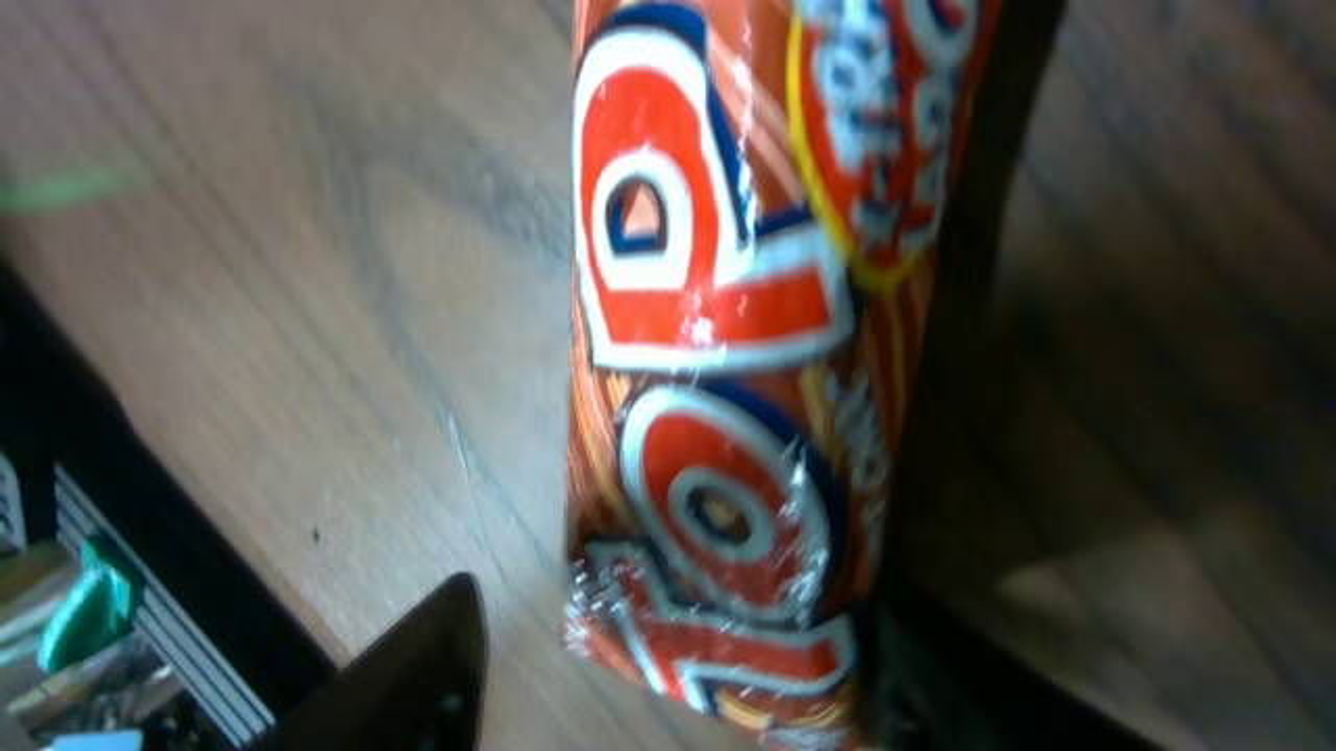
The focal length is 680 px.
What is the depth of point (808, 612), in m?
0.072
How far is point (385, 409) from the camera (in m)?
0.139
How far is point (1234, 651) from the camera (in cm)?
7.4
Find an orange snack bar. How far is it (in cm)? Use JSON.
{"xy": [767, 138], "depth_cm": 5.3}
